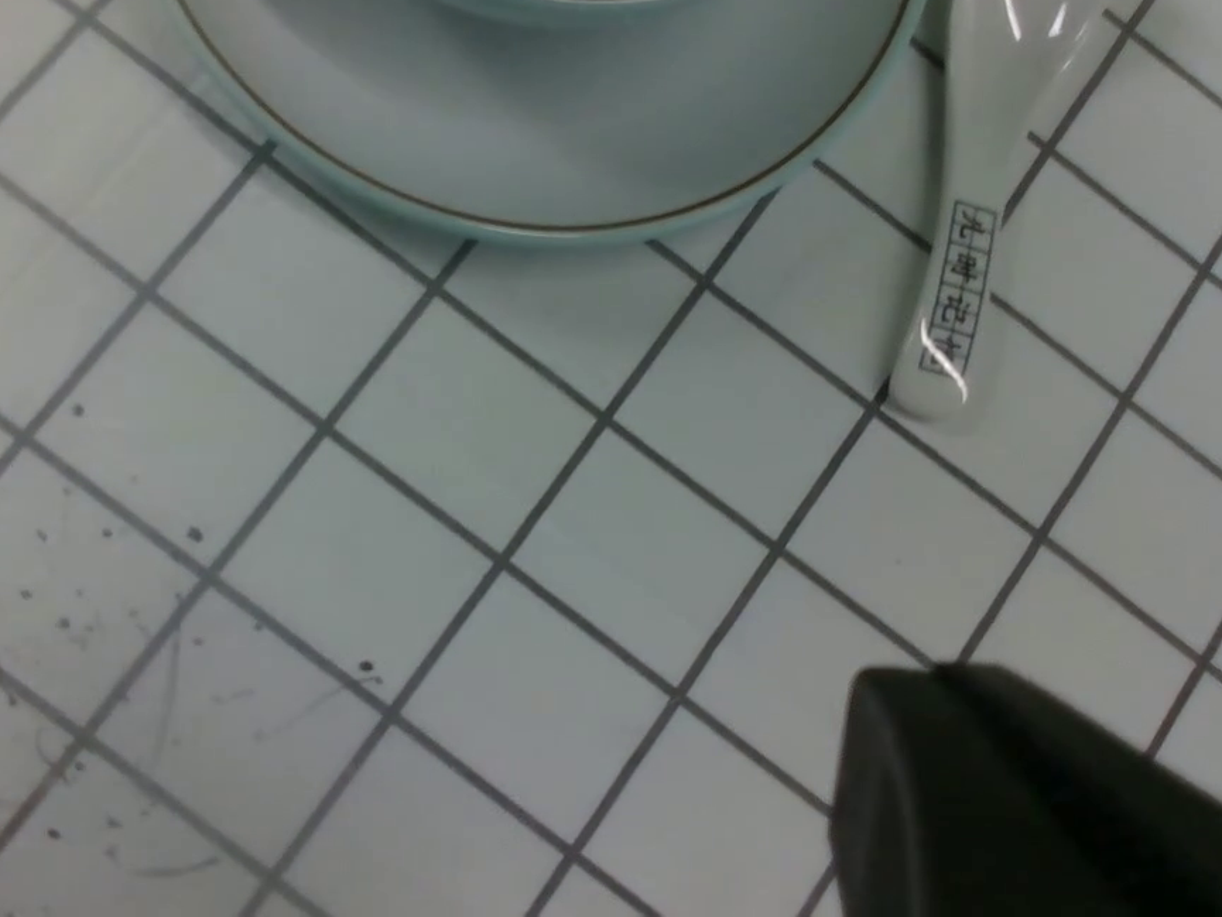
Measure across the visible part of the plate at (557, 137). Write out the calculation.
Physical size ≈ 14.4 cm
Edge pixels: (214, 72), (885, 72)
Apparent size = 885 − 214 = 671 px
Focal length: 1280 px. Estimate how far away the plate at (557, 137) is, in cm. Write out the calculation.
Depth = focal length × physical size / apparent size = 1280 × 14.4 / 671 = 27.5 cm
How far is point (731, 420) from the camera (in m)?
0.287
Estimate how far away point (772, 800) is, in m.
0.276
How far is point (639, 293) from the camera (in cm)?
28.9
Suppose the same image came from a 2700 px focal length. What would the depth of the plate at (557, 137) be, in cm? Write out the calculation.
Depth = focal length × physical size / apparent size = 2700 × 14.4 / 671 = 57.9 cm
